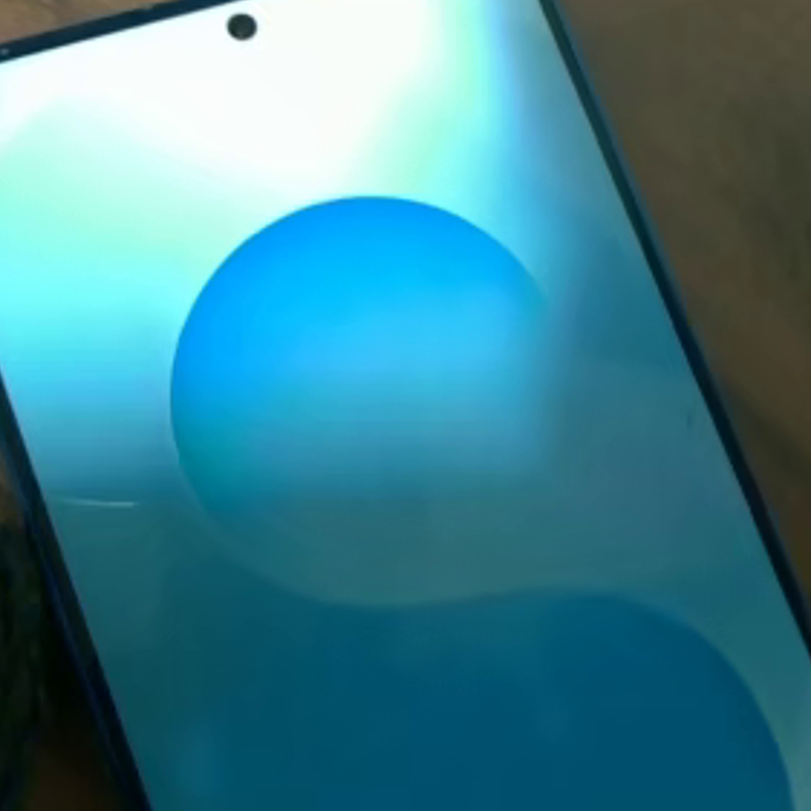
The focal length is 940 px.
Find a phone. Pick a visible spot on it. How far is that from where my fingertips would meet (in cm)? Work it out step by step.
Where the fingertips would meet: at (499, 624), depth ≈ 9.5 cm
Phone: at (419, 408), depth ≈ 10.8 cm
Ahead = object depth − fingertip depth = 10.8 − 9.5 = 1.3 cm
Right of the fingertips ≈ -0.9 cm
Down from the fingertips ≈ -2.0 cm
Straight-line distance = √(ahead² + right² + down²) = √(1.3² + (-0.9)² + (-2.0)²) = 2.5 cm
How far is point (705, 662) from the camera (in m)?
0.111
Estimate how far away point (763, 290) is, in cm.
12.9
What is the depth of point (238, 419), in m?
0.103
